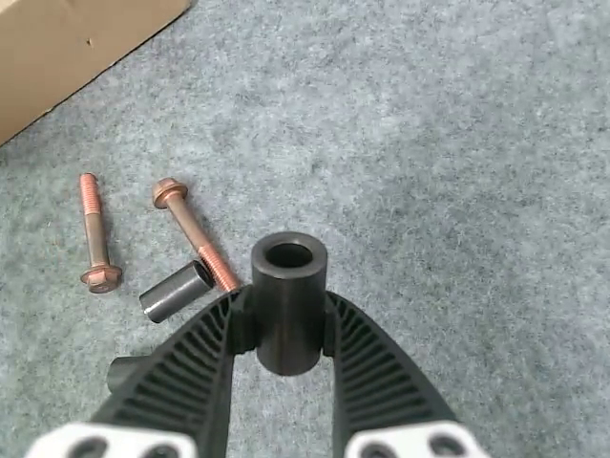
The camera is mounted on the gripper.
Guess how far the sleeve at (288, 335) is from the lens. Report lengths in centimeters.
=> 11.7 cm.
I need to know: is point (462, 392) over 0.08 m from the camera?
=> Yes.
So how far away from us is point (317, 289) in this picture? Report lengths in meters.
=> 0.113 m.
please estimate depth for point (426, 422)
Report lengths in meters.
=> 0.080 m.
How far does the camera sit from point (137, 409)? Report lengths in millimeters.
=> 81 mm.
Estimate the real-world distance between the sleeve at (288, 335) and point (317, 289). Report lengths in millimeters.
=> 16 mm.
